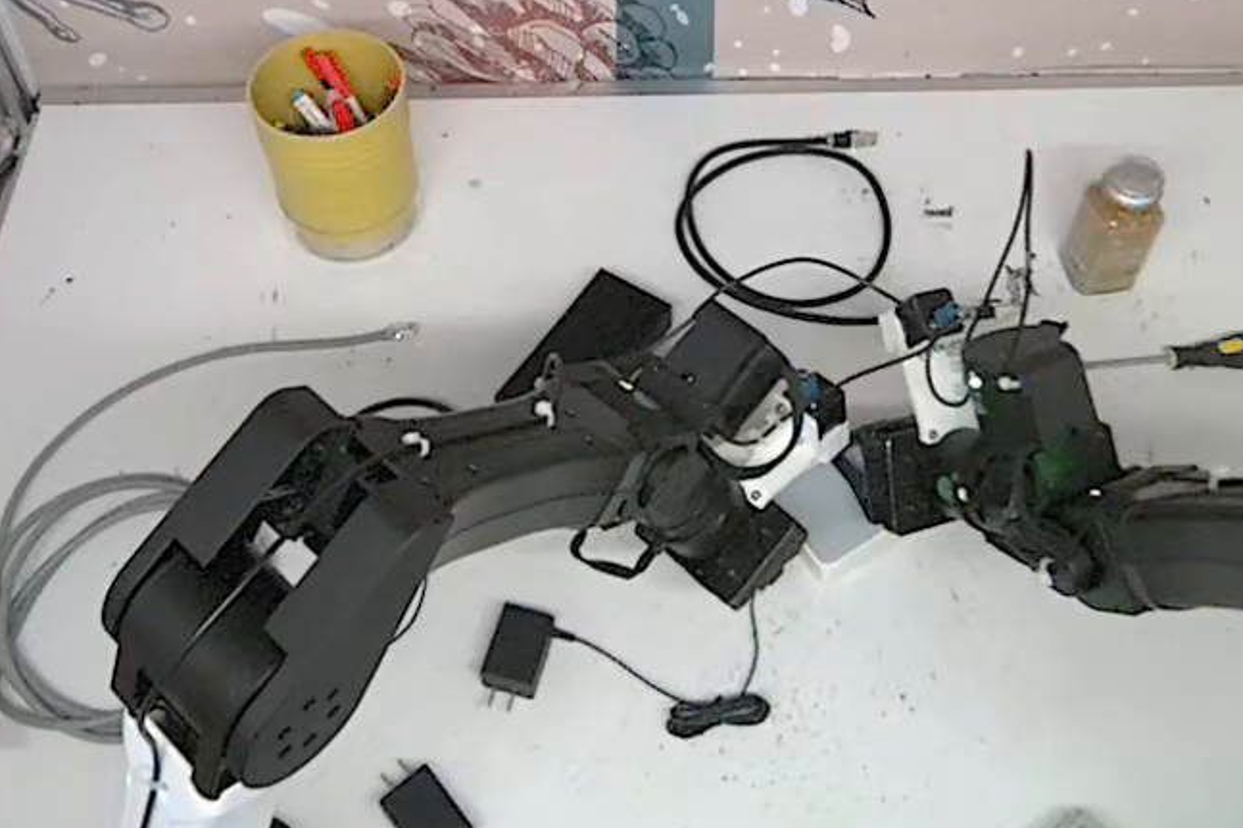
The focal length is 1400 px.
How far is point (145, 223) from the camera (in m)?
1.155
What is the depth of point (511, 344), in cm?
104.3
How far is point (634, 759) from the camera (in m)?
0.866
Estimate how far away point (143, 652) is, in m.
0.544
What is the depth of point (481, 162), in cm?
117.0
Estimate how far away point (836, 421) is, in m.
0.888
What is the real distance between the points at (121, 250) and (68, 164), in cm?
13.4
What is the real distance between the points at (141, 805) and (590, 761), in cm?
36.3
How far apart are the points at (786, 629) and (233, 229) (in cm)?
54.7
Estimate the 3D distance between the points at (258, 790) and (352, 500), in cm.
11.2
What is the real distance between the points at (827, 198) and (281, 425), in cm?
68.9
